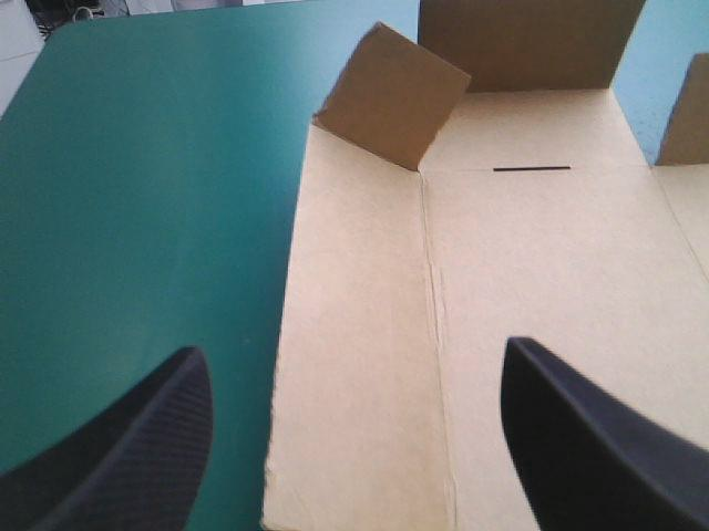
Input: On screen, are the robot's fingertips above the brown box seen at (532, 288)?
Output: no
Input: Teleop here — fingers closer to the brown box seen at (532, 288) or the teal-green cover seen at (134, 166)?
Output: brown box
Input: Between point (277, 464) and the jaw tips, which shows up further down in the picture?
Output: point (277, 464)
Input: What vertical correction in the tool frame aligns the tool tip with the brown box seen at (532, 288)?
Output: 8.3 cm down
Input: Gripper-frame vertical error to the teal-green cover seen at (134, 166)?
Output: 3.3 cm down
